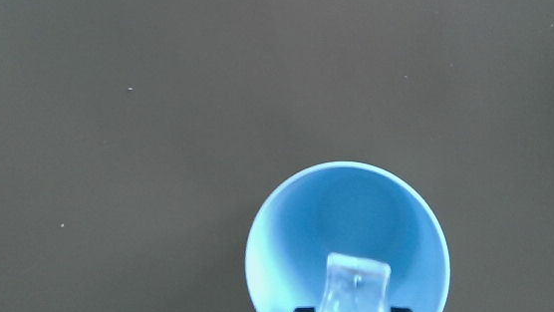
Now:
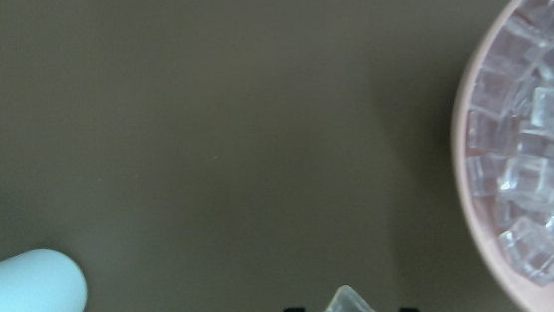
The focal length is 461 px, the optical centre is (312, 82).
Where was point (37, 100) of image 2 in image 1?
out of view
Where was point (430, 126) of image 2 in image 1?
out of view
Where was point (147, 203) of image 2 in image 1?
[475, 92]
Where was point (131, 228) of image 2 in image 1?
[457, 126]
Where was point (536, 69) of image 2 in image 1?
out of view
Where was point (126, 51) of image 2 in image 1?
out of view
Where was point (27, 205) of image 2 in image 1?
[324, 116]
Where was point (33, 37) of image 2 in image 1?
out of view
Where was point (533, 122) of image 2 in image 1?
out of view
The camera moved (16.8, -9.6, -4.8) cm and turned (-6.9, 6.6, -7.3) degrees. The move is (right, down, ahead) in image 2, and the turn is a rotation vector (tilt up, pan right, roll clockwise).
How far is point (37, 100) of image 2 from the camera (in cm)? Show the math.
In image 1: out of view, so can't triangulate
Depth by eye ≈ 30.5 cm
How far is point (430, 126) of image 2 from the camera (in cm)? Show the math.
In image 1: out of view, so can't triangulate
Depth by eye ≈ 29.3 cm
